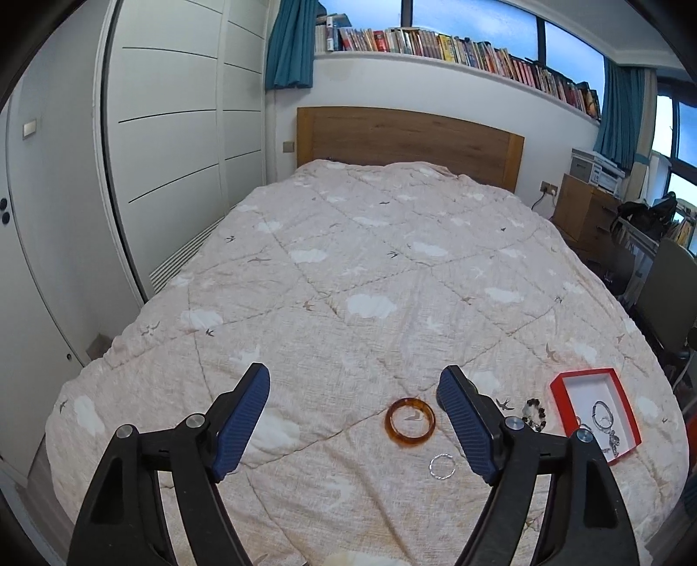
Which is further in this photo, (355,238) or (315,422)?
(355,238)

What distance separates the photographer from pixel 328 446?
32.3 cm

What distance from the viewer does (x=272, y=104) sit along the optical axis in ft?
4.901

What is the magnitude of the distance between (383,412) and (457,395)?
0.299 metres

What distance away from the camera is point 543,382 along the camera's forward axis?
1.323ft

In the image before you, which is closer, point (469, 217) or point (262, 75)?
point (469, 217)

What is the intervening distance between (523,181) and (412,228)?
1.378 m

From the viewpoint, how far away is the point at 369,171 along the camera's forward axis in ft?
4.540

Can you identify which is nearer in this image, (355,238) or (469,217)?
(355,238)

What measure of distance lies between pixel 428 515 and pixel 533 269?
83.0 cm

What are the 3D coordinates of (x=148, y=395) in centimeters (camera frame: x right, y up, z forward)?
(-35.4, -17.0, 33.8)

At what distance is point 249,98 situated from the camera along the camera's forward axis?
1.259 meters

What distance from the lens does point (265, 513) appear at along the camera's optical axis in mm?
239

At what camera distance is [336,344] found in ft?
1.543

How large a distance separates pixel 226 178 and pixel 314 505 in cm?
149.4

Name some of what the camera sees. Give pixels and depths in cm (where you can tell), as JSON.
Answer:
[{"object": "amber bangle", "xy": [410, 421]}, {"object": "bead bracelet", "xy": [535, 414]}, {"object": "pink quilt", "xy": [349, 261], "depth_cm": 70.3}, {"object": "thin silver ring", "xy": [442, 466]}, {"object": "red box", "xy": [580, 375]}, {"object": "wooden headboard", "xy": [405, 139], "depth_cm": 151.2}]

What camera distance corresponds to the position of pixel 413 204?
1.112m

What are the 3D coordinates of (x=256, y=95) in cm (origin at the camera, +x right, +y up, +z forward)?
(-64.7, 134.0, 132.5)
